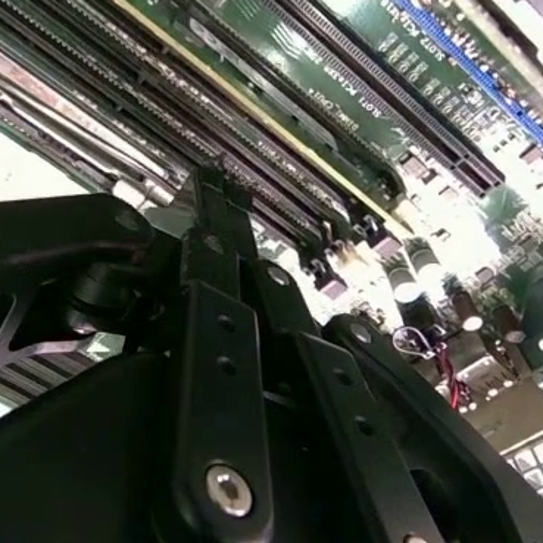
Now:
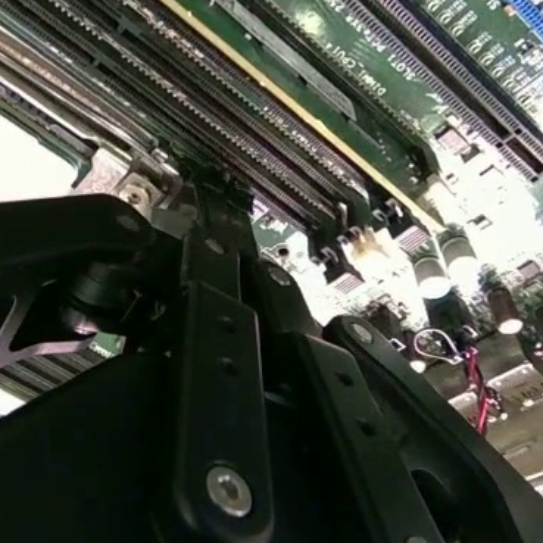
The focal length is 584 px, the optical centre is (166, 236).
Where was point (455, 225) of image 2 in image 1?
[421, 239]
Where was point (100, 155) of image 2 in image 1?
[119, 186]
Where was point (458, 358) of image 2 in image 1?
[430, 353]
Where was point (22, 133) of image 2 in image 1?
[52, 168]
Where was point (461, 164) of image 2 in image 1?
[422, 185]
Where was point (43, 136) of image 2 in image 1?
[70, 171]
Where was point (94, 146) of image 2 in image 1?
[114, 179]
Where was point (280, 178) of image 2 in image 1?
[272, 202]
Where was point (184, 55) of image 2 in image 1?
[192, 100]
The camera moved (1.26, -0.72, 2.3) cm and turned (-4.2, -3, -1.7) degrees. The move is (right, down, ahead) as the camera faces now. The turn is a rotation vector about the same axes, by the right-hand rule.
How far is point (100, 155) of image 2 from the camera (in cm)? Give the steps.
Same point in image 1: (119, 186)
Lens distortion: small
Corrected for the turn = (119, 186) rotated by (4.2, 3, 1.7) degrees = (152, 142)
Disparity in x = 152 - 100 = 52 px
Pixels from centre = 152 - 166 = -14 px
Depth = (focal length * move right - pixels from centre * move ahead) / disparity = (584 * 1.26 - (-14) * 2.3) / 52 = (735.84 - (-32.2)) / 52 = 768.04 / 52 = 14.8 cm
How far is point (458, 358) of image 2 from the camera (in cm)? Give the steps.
Same point in image 1: (430, 353)
Lens distortion: small
Corrected for the turn = (430, 353) rotated by (4.2, 3, 1.7) degrees = (461, 320)
Disparity in y = 320 - 358 = -38 px
Pixels from centre = 320 - 236 = 84 px
Depth = (focal length * move down - pixels from centre * move ahead) / disparity = (584 * (-0.72) - 84 * 2.3) / (-38) = (-420.48 - 193.2) / (-38) = -613.68 / (-38) = 16.1 cm
